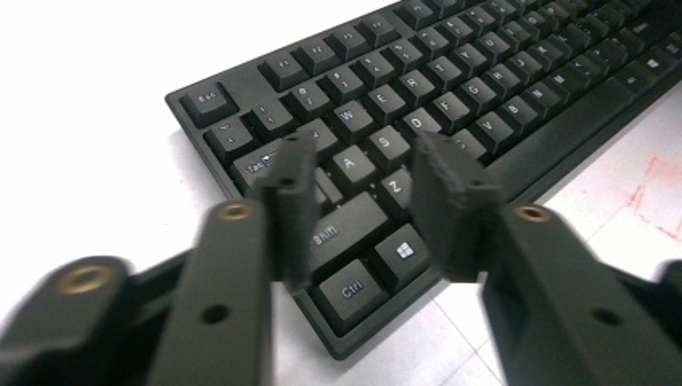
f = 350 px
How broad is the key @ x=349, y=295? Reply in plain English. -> About 2.0cm.
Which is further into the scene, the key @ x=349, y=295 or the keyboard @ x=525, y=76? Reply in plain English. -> The keyboard, it's more distant.
